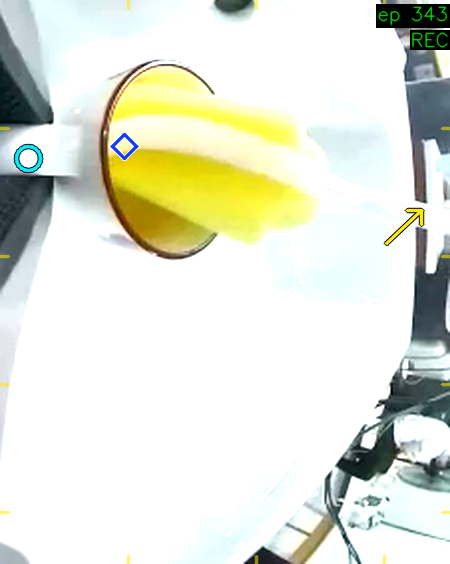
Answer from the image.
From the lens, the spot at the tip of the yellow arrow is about 11.1 cm away.
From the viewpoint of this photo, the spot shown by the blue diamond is 9.3 cm away.
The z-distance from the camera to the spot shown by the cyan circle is 8.3 cm.
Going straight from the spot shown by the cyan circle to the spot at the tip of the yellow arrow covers 15.0 cm.
